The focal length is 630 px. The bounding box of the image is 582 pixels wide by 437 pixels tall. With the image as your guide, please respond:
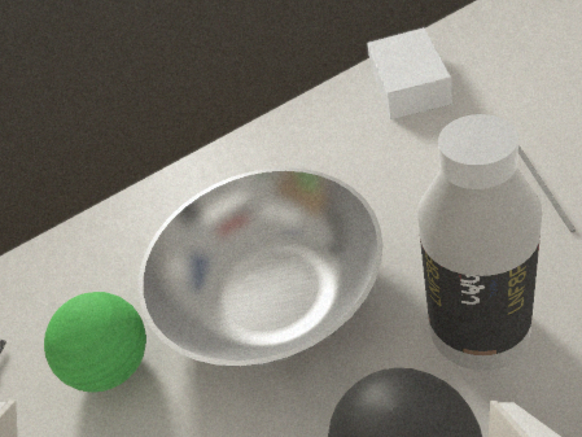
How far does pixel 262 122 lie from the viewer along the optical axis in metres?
0.513

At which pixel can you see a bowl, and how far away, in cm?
(261, 267), 40.3 cm

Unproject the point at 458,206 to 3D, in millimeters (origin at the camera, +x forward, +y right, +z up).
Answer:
(259, 68, 5)

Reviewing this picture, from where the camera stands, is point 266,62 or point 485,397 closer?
point 485,397

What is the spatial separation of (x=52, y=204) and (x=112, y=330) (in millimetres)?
582

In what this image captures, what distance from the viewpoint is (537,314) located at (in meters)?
0.344

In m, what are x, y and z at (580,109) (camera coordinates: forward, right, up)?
(0.444, 0.200, 0.075)

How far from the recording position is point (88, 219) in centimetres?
47.8

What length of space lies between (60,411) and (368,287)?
0.196 meters

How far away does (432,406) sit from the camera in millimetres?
255

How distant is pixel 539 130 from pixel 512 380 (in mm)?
193

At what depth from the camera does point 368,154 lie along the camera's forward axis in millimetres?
459

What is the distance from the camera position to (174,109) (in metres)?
0.876

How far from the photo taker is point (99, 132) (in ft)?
2.751

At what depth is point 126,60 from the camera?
80.0cm

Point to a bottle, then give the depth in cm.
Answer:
[480, 245], 26.1 cm

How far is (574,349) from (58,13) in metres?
0.653
